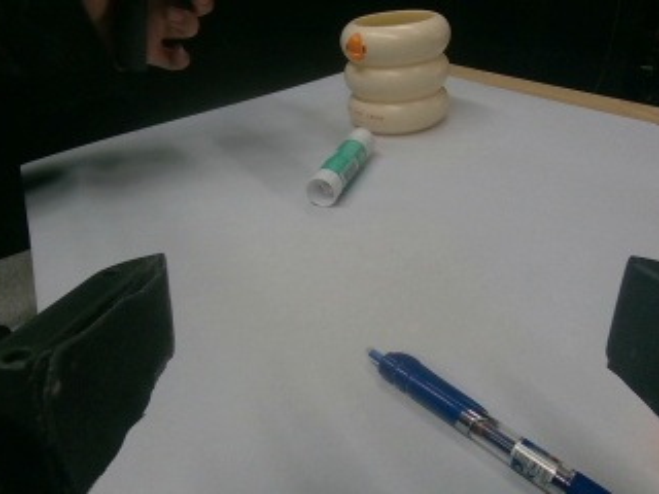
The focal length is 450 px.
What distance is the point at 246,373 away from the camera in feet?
0.724

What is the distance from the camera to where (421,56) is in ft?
1.298

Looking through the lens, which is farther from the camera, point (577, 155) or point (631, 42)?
point (631, 42)

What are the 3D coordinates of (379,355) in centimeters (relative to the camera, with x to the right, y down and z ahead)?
(2.4, 5.1, 21.1)

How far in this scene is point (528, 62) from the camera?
1.616m

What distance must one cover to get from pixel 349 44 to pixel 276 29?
68.9cm

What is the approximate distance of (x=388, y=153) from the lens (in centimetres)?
40.9

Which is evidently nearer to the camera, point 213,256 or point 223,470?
point 223,470

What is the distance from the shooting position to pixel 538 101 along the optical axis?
46.8cm

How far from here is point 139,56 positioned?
37.0cm

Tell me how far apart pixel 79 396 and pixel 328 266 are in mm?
223

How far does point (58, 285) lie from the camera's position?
0.303 metres

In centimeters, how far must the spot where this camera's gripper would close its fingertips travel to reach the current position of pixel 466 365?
11.9

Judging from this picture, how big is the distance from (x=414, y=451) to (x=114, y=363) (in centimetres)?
14.2

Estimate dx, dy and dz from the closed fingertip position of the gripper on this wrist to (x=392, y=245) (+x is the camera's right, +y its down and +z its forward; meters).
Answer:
(0.029, -0.007, 0.180)

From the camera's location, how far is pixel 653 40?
157.5 cm

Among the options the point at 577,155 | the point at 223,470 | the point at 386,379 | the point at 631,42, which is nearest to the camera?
the point at 223,470

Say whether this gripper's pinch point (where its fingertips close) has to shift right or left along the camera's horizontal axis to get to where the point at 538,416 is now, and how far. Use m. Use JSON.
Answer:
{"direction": "right", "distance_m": 0.074}

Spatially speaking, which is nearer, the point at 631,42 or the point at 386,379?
the point at 386,379

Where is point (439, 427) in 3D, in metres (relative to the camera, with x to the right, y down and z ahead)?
(0.046, 0.075, 0.184)

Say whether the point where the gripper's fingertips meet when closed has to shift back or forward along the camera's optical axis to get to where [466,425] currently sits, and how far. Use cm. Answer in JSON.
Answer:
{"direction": "forward", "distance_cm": 6.3}

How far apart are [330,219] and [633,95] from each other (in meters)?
1.704

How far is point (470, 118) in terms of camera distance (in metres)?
0.452

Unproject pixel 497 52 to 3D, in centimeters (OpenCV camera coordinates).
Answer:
(59.9, -69.4, 157.0)

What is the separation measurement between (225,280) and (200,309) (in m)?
0.026

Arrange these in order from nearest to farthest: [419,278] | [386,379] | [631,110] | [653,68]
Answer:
[386,379]
[419,278]
[631,110]
[653,68]

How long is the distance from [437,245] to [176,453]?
18.7 cm
